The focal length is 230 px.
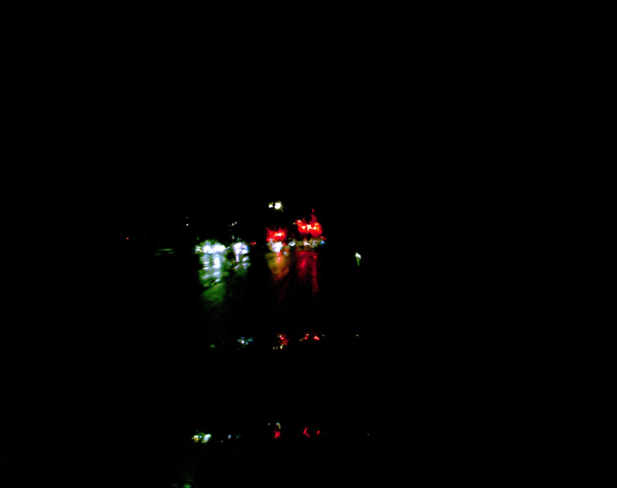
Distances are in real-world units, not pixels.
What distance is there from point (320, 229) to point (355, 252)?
55.2 meters

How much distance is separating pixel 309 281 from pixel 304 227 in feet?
197

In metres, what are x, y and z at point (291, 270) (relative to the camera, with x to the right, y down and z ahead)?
(-1.21, 1.58, 13.18)

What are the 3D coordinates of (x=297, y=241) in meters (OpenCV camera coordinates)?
(-5.09, -0.22, 78.88)

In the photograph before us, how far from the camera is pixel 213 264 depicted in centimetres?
1693

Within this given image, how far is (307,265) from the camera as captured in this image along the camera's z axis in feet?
53.8

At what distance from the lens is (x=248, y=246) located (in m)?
28.9

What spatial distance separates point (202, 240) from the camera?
169 feet

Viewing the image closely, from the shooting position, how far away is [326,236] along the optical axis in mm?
69246

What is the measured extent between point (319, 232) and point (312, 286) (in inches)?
2409

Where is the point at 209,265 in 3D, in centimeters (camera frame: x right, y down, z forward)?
(-722, 160, 1607)

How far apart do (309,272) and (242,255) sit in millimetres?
18214

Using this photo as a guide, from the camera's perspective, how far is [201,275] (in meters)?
11.4

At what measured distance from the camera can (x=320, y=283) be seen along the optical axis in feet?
29.1

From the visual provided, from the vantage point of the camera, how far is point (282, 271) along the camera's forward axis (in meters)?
13.0

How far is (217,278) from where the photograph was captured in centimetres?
1020
